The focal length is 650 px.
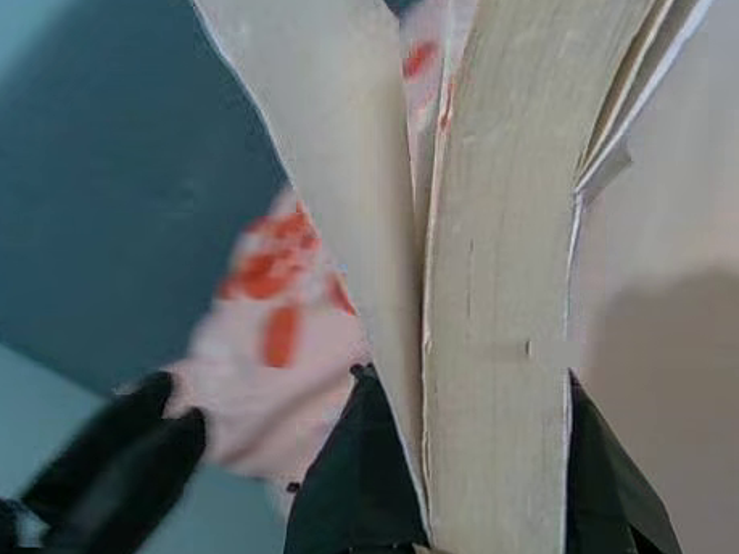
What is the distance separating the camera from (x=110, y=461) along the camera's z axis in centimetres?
24.8

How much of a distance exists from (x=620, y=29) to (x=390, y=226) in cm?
3.4

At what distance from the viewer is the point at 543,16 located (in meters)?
0.071

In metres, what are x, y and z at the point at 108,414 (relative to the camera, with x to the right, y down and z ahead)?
(-0.102, 0.054, 0.261)

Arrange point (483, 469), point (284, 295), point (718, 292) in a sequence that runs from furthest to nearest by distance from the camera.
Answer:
point (284, 295)
point (718, 292)
point (483, 469)

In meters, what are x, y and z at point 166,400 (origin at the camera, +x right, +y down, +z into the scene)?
(-0.085, 0.052, 0.279)

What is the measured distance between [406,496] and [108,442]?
212 millimetres

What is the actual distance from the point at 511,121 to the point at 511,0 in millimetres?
13

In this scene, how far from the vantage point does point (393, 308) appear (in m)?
0.075

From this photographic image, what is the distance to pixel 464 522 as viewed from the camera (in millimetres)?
67

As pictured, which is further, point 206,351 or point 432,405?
point 206,351

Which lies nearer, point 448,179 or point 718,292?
point 448,179

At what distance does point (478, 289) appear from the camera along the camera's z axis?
0.069 m

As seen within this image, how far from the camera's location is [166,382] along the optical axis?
28.8cm

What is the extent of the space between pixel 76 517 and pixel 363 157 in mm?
207

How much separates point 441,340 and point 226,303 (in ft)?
1.851

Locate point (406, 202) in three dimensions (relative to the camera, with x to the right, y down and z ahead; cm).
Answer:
(0.5, -0.9, 8.0)

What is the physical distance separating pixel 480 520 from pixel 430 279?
0.084 feet

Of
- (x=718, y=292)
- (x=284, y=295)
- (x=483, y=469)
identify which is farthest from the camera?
(x=284, y=295)

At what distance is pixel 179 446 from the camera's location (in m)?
0.247

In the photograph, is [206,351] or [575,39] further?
[206,351]

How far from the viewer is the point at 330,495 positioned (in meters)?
0.075

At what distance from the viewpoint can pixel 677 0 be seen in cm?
7.5
